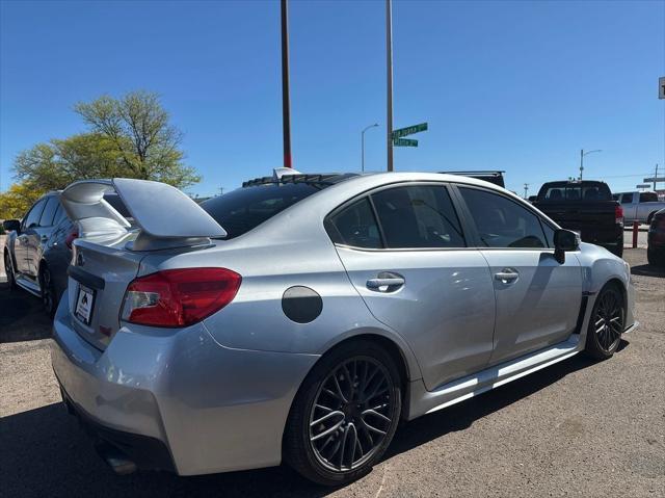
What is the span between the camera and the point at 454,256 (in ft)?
10.2

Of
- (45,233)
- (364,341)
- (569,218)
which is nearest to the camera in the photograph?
(364,341)

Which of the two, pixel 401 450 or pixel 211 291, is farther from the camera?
pixel 401 450

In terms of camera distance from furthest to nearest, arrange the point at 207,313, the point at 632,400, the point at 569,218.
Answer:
the point at 569,218
the point at 632,400
the point at 207,313

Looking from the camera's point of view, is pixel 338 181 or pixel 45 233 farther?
pixel 45 233

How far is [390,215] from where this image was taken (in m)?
2.98

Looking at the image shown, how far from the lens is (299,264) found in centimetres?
244

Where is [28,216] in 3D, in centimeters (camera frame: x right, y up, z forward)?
(-447, 47, 748)

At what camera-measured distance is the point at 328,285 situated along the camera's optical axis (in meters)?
2.46

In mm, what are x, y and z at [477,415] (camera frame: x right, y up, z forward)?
(989, -1135, 3469)

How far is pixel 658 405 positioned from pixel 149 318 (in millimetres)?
3513

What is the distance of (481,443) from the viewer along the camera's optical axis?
10.1 ft

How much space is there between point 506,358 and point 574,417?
23.1 inches

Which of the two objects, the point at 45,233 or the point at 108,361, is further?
the point at 45,233

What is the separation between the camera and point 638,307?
6.79m

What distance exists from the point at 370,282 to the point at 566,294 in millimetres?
2043

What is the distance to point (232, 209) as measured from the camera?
3.07 m

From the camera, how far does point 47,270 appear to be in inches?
233

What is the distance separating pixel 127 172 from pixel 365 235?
47.2 meters

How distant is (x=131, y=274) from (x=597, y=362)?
4046 millimetres

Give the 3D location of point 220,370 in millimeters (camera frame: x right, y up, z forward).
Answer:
(-466, -507, 2121)

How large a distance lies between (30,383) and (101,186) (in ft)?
6.22

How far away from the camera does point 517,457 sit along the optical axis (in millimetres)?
2902
